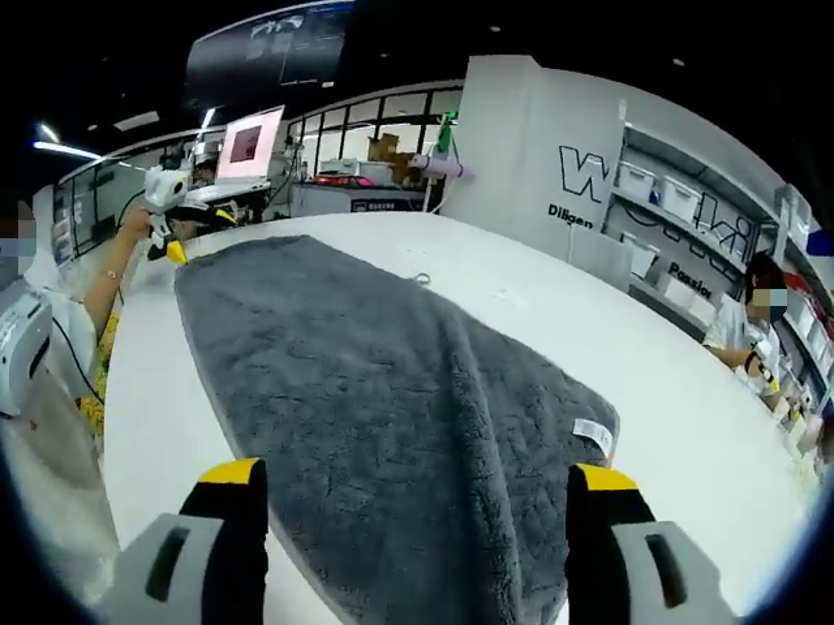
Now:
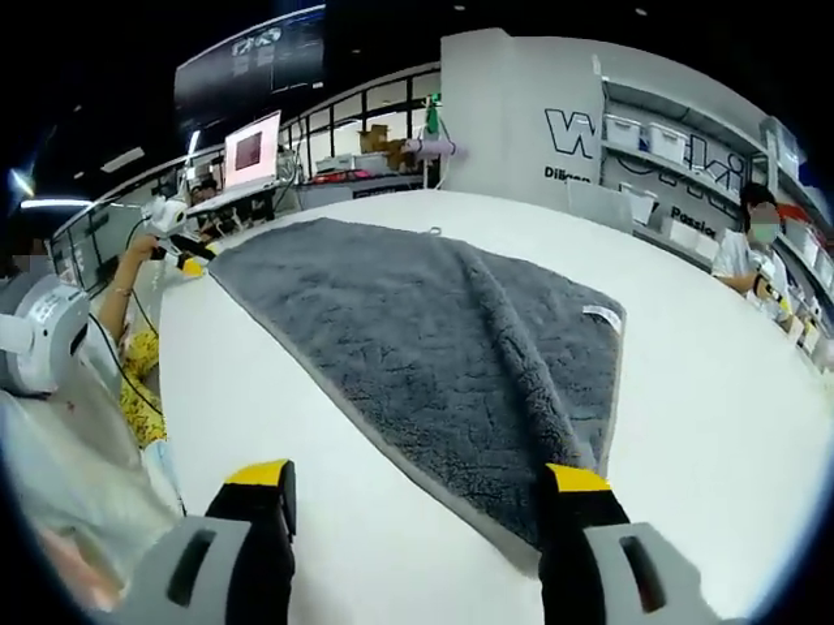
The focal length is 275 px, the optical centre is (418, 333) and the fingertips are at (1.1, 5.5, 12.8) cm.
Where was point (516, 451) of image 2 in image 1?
[458, 616]
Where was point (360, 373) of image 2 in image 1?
[294, 492]
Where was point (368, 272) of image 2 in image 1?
[333, 336]
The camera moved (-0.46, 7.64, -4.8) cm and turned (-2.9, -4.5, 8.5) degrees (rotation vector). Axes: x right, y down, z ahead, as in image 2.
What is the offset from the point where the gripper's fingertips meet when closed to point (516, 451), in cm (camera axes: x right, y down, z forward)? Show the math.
In image 1: (458, 616)
Lens distortion: too large to triangulate
Estimated depth ≈ 13.8 cm
Right of the camera ≈ 5.5 cm
Down from the camera ≈ 6.7 cm
From the fingertips = (right, down, depth) − fingertips = (5.5, 6.7, 13.8) − (1.1, 5.5, 12.8) = (4.4, 1.2, 1.0) cm
Would the fingertips close on that exact spot? maybe
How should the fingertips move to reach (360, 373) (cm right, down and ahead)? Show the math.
In image 1: (294, 492)
Lens distortion: too large to triangulate
Estimated depth ≈ 19.6 cm
Right of the camera = (x − centre x) × depth / focal length = (360 − 418) × 19.6 / 275 = -4.1 cm
Down from the camera = (y − centre y) × depth / focal length = (373 − 333) × 19.6 / 275 = 2.9 cm
From the fingertips = (right, down, depth) − fingertips = (-4.1, 2.9, 19.6) − (1.1, 5.5, 12.8) = (-5.2, -2.6, 6.8) cm
Would the fingertips close on that exact spot? no
